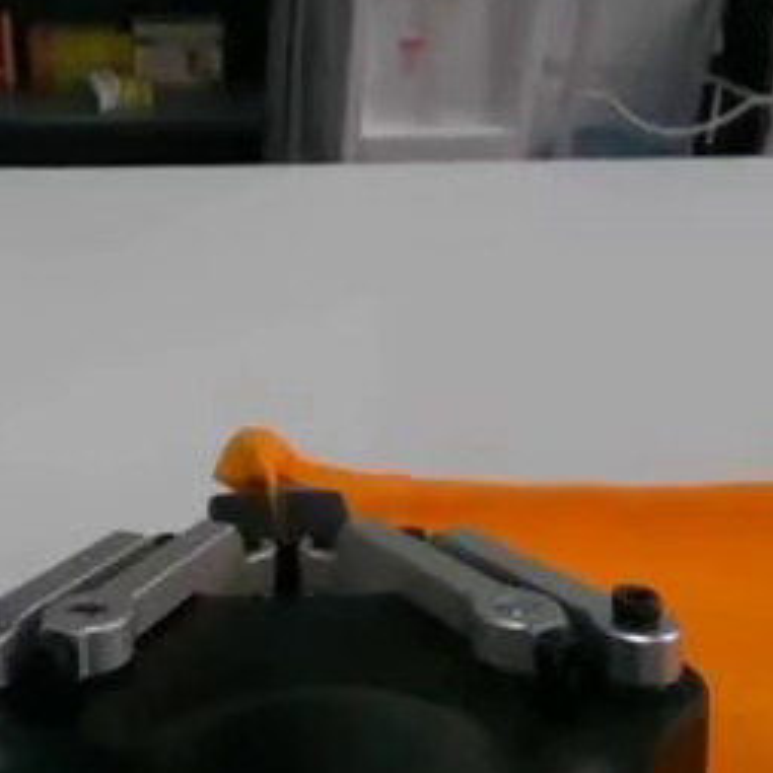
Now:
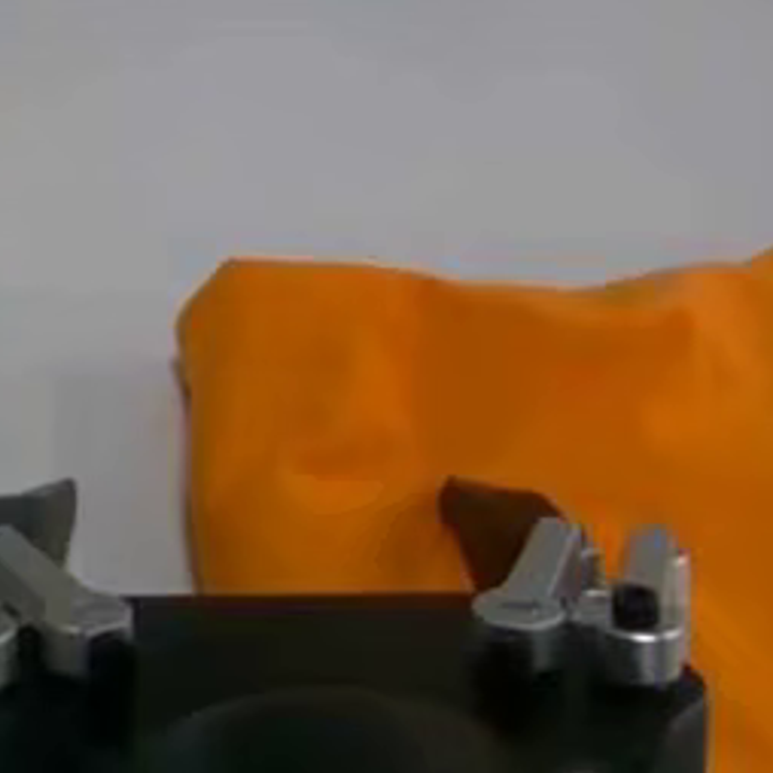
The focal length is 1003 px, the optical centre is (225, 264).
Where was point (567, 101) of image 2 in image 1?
out of view
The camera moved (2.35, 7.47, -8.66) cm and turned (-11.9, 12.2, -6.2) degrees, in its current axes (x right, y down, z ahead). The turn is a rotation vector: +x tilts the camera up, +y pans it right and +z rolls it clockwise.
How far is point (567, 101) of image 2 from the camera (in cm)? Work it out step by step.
In image 1: out of view, so can't triangulate
Depth ~ 45.9 cm
